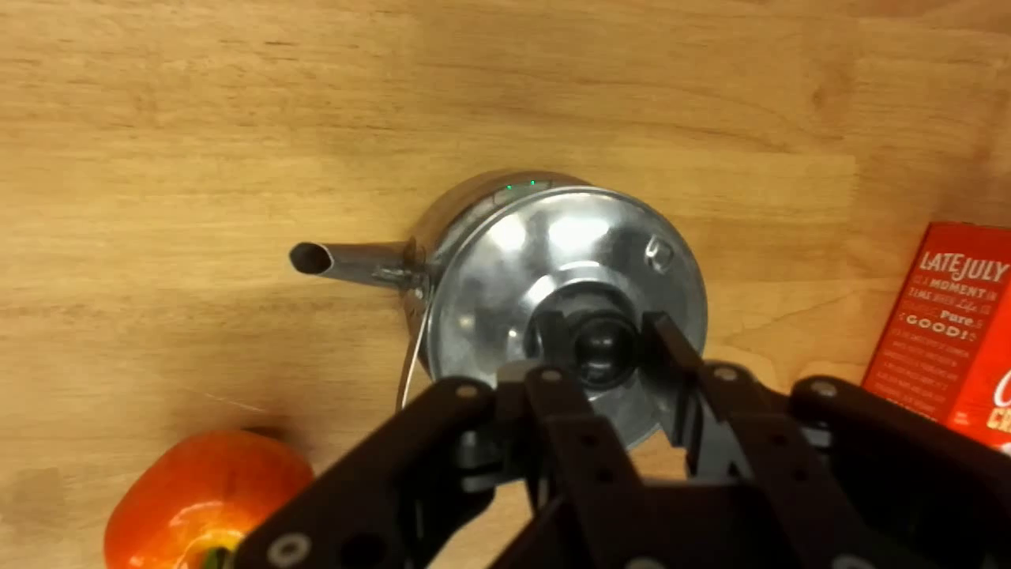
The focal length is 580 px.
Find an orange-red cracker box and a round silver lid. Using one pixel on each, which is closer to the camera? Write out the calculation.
Orange-red cracker box: at (938, 372), depth: about 34.2 cm
Round silver lid: at (577, 238), depth: about 18.1 cm
Compare the depths: 18.1 < 34.2
Closer: round silver lid
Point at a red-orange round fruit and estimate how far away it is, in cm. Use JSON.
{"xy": [226, 476], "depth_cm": 22.8}
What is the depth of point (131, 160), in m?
0.253
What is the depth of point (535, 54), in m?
0.286
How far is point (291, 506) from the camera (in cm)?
8.8
